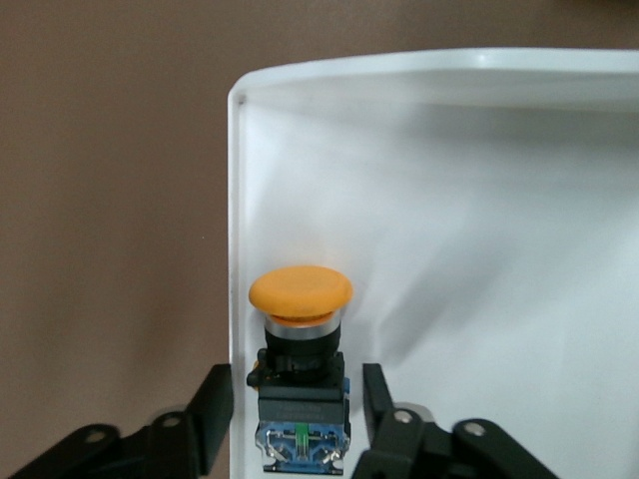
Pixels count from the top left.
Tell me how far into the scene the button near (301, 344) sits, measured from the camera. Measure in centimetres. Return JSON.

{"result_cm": 13.5}

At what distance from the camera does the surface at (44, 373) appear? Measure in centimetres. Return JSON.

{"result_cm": 43.4}

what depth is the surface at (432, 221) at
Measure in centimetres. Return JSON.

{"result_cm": 14.9}

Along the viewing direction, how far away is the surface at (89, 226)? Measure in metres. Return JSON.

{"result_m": 0.389}

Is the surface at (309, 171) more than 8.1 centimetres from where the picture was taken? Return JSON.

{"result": true}

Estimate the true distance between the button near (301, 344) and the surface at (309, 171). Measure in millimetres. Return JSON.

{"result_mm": 65}

